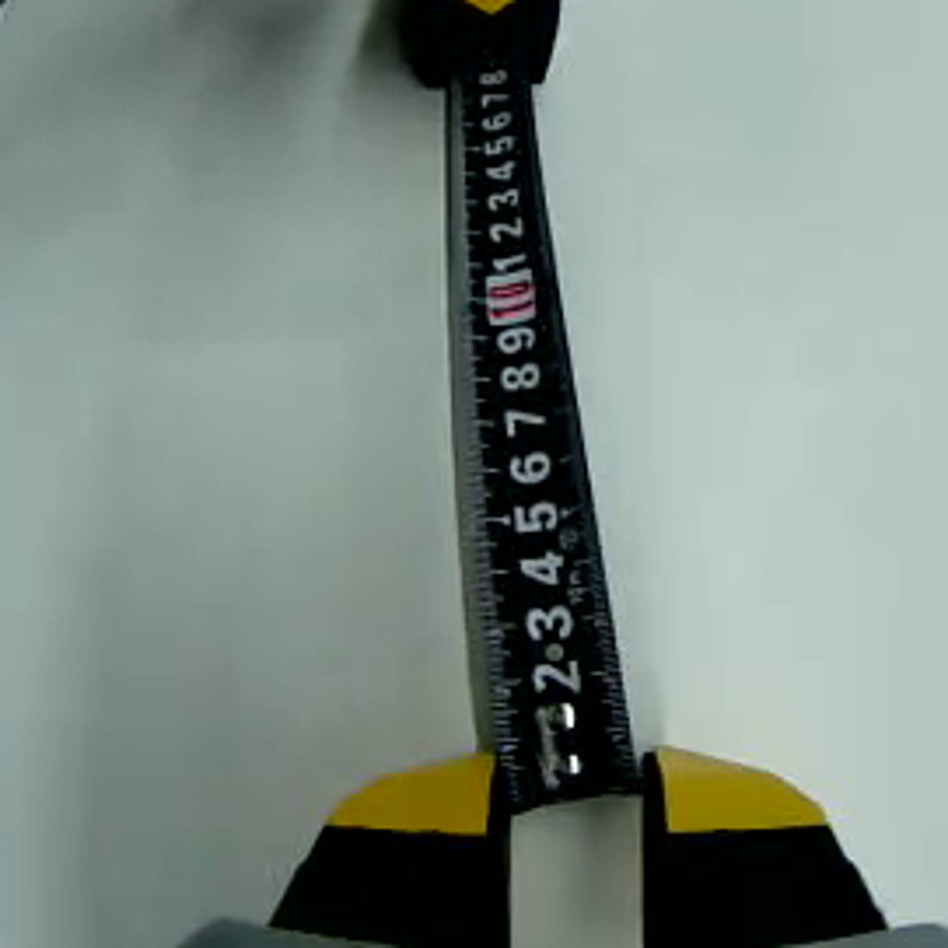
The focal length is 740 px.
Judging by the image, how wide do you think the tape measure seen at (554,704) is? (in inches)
0.9 inches wide.

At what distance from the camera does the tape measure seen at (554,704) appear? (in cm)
Estimated at 11.9 centimetres.

